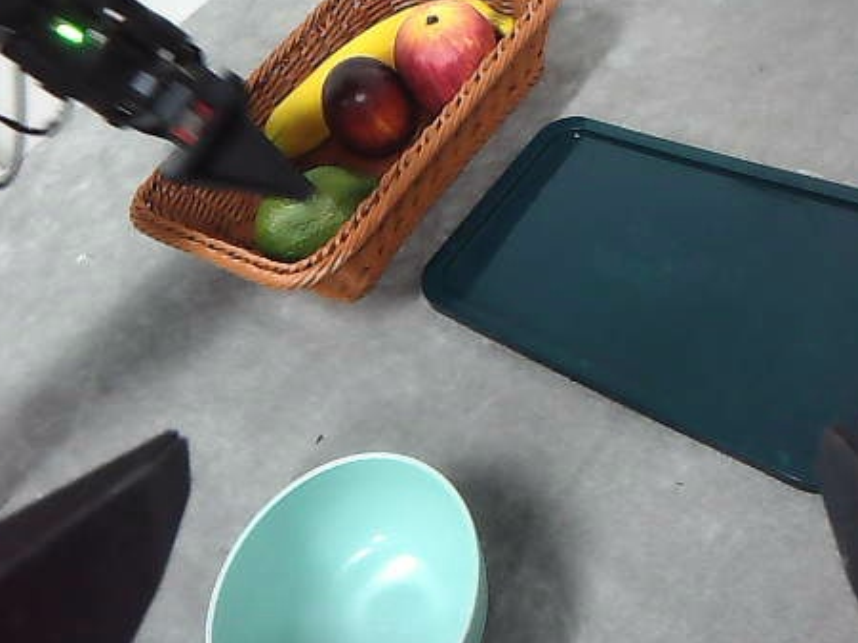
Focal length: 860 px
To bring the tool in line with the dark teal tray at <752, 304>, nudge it right.
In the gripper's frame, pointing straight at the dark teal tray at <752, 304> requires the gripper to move down.
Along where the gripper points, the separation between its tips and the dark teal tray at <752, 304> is 29.0 cm.
